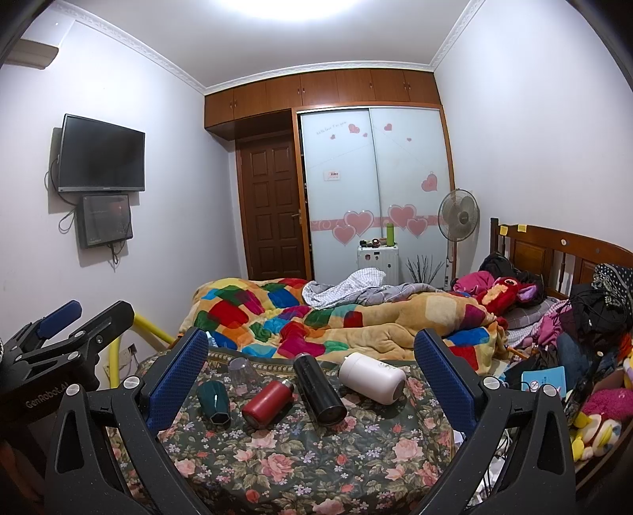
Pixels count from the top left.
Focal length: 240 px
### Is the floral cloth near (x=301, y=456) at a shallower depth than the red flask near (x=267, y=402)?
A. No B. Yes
B

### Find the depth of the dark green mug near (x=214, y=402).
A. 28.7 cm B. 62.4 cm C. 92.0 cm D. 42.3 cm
D

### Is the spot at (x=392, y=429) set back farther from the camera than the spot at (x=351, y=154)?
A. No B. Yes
A

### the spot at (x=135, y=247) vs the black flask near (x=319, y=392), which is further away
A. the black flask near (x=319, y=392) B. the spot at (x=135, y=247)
B

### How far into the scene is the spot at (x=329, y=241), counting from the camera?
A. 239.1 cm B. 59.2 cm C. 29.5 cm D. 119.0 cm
A

